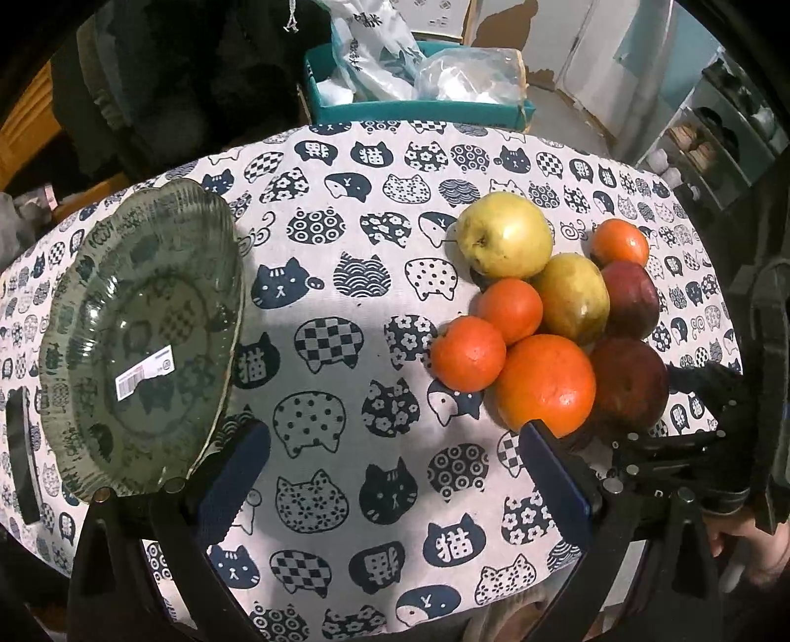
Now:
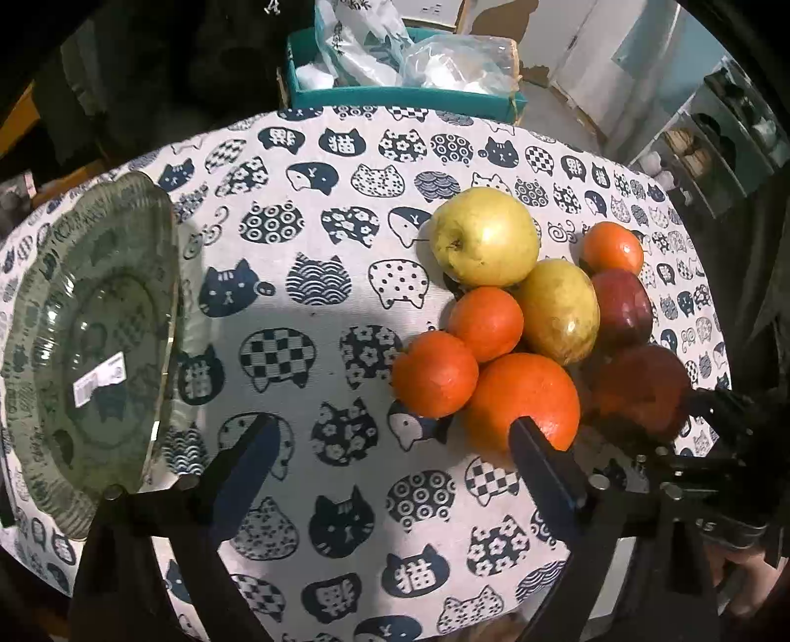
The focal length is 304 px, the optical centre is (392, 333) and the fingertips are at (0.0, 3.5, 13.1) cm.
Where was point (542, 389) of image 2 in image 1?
[561, 365]
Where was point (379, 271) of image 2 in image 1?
[414, 268]
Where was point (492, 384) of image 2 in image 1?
[517, 363]
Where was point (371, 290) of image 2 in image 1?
[408, 285]
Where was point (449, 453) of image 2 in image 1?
[482, 426]
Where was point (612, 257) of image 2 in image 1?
[619, 251]
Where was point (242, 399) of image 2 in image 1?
[297, 380]
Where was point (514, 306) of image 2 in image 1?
[533, 294]
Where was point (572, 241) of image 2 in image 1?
[582, 238]
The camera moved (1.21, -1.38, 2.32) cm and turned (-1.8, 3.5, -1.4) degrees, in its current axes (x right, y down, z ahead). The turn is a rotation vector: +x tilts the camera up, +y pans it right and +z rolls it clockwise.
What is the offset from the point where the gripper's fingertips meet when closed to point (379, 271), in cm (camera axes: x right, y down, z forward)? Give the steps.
In image 1: (414, 268)
Lens distortion: small
With the camera's turn undone = (414, 268) rotated by (1.8, -3.5, 1.4) degrees = (397, 258)
Shift in x = 397 - 379 = 18 px
Pixels from centre = 397 - 392 = 5 px
Depth = (focal length × move right - pixels from centre × move ahead) / shift = (304 × 1.21 - 5 × 2.32) / 18 = (367.84 - 11.6) / 18 = 356.24 / 18 = 19.8 cm
Right of the camera = (x - centre x) × depth / focal length = (379 - 392) × 19.8 / 304 = -0.8 cm
Down from the camera = (y - centre y) × depth / focal length = (271 - 333) × 19.8 / 304 = -4.0 cm
Offset = (right, down, depth) - fingertips = (-0.8, -4.0, 19.8) - (0.0, 3.5, 13.1) = (-0.8, -7.5, 6.7) cm
Is that point where the fingertips would close? no
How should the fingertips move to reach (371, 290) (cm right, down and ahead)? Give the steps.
In image 1: (408, 285)
Lens distortion: small
With the camera's turn undone = (408, 285) rotated by (1.8, -3.5, 1.4) degrees = (391, 275)
Shift in x = 391 - 371 = 20 px
Pixels from centre = 391 - 392 = -1 px
Depth = (focal length × move right - pixels from centre × move ahead) / shift = (304 × 1.21 - (-1) × 2.32) / 20 = (367.84 - (-2.32)) / 20 = 370.16 / 20 = 18.5 cm
Right of the camera = (x - centre x) × depth / focal length = (371 - 392) × 18.5 / 304 = -1.3 cm
Down from the camera = (y - centre y) × depth / focal length = (290 - 333) × 18.5 / 304 = -2.6 cm
Offset = (right, down, depth) - fingertips = (-1.3, -2.6, 18.5) - (0.0, 3.5, 13.1) = (-1.3, -6.1, 5.4) cm
Is that point where the fingertips would close? no
